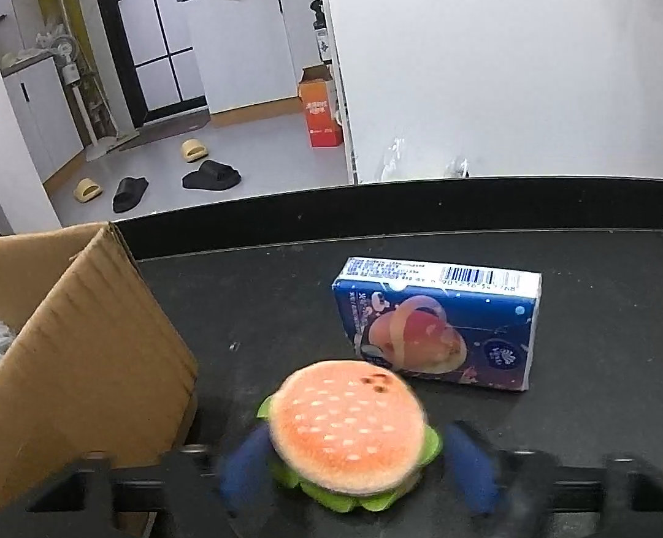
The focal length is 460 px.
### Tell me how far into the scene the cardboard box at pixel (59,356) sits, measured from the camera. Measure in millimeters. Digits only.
106

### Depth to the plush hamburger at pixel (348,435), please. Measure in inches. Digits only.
5.1

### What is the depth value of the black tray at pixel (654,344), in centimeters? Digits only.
15.9

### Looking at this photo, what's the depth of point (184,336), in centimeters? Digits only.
22.6

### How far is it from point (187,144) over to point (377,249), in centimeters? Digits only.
182.4

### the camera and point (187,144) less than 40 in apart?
No

